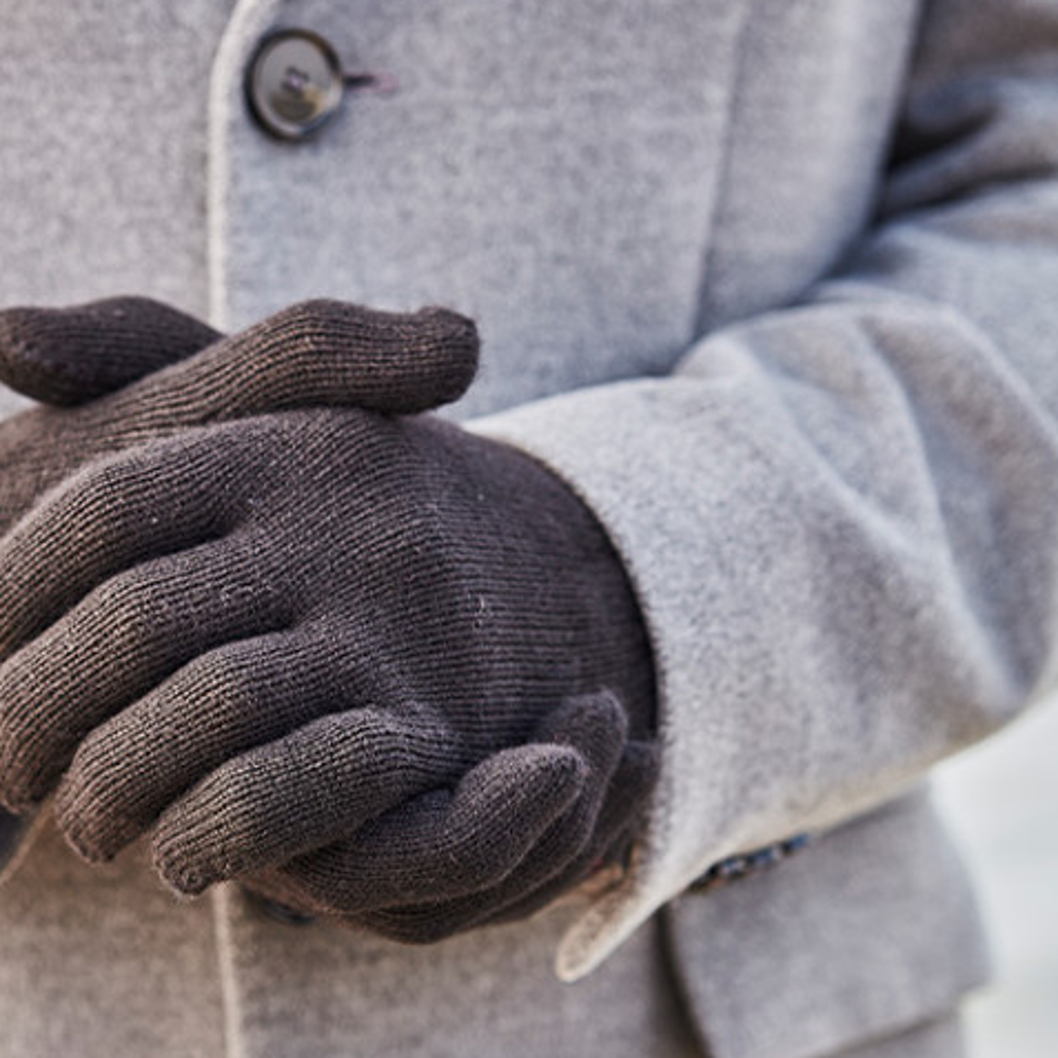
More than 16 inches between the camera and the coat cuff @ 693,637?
Yes.

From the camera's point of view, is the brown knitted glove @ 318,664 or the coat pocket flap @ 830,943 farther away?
coat pocket flap

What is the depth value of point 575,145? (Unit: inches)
29.4

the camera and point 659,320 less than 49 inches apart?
Yes.

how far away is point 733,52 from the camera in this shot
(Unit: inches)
29.8

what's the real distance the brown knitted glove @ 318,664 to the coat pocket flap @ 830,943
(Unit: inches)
9.8

